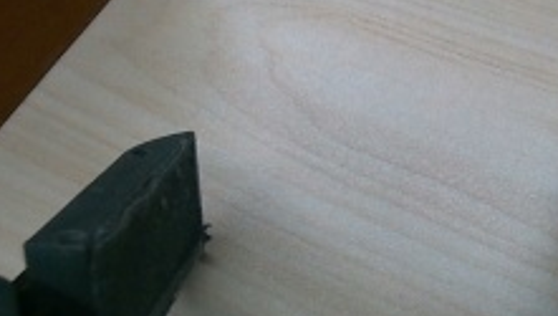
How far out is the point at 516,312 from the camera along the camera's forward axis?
0.093 metres

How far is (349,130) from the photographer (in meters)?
0.114

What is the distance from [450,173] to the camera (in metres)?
0.106

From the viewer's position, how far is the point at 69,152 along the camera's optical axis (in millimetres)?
121

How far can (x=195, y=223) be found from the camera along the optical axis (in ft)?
0.320

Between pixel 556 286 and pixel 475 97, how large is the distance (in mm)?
42

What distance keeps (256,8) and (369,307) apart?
2.93 inches

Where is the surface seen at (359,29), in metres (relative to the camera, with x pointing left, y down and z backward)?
(-0.019, -0.030, -0.125)

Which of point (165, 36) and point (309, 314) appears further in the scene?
point (165, 36)

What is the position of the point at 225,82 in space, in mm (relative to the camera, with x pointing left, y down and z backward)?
(11, -17, -124)

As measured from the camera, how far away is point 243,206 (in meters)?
0.110

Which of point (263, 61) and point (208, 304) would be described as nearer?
point (208, 304)

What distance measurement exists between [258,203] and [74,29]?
0.062 meters

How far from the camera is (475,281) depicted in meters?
0.096

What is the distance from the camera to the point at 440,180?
106 mm

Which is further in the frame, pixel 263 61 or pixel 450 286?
pixel 263 61

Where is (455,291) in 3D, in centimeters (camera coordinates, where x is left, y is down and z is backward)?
(-3.2, 2.4, -9.6)

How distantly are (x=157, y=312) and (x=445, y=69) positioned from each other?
0.077 m

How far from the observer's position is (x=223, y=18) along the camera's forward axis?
13.2cm
